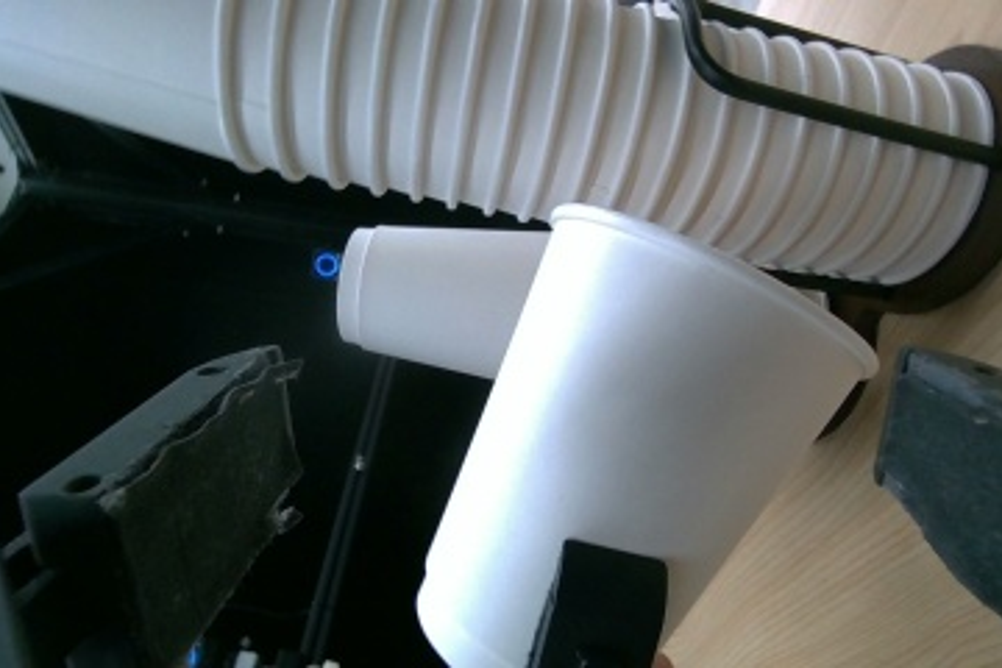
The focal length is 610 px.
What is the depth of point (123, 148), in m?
1.593
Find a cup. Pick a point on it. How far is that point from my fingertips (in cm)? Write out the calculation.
Where the fingertips would meet: pixel (580, 369), depth ≈ 11.2 cm
Cup: pixel (638, 443), depth ≈ 11.1 cm
Forward = object depth - fingertip depth = 11.1 - 11.2 = -0.1 cm
Right of the fingertips ≈ 1.1 cm
Down from the fingertips ≈ 1.4 cm
Total distance = √(forward² + right² + down²) = √((-0.1)² + 1.1² + 1.4²) = 1.8 cm
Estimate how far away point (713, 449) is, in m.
0.112
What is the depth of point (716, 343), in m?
0.106
